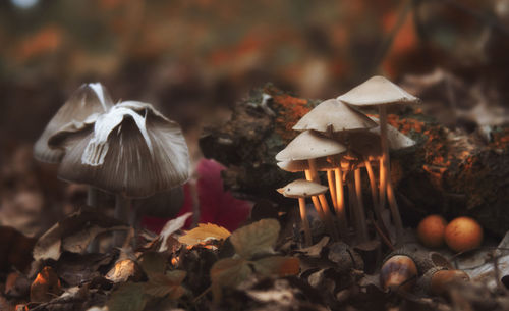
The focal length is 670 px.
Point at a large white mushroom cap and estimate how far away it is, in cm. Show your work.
Position in the image: (126, 152)
Edges: (50, 143), (187, 152)
Span in pixels = sqrt((187 - 50)**2 + (152 - 143)**2) = 137 px
Physical span ~ 6.0 cm
Distance from the camera = focal length * physical span / span in pixels = 670 * 6.0 / 137 = 29.3 cm
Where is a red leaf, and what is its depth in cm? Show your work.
Position in the image: (209, 201)
Edges: (142, 220), (248, 202)
Span in pixels = sqrt((248 - 142)**2 + (220 - 202)**2) = 108 px
Physical span ~ 5.4 cm
Distance from the camera = focal length * physical span / span in pixels = 670 * 5.4 / 108 = 33.5 cm
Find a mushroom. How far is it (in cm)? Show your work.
Position in the image: (382, 99)
Edges: (374, 76), (398, 240)
Span in pixels = sqrt((398 - 374)**2 + (240 - 76)**2) = 166 px
Physical span ~ 6.3 cm
Distance from the camera = focal length * physical span / span in pixels = 670 * 6.3 / 166 = 25.4 cm
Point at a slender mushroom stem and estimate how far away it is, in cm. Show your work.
Position in the image: (387, 171)
Edges: (379, 105), (397, 243)
Span in pixels = sqrt((397 - 379)**2 + (243 - 105)**2) = 139 px
Physical span ~ 5.7 cm
Distance from the camera = focal length * physical span / span in pixels = 670 * 5.7 / 139 = 27.5 cm
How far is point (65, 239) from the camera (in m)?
0.297
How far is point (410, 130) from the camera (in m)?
0.314
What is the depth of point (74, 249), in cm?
29.2
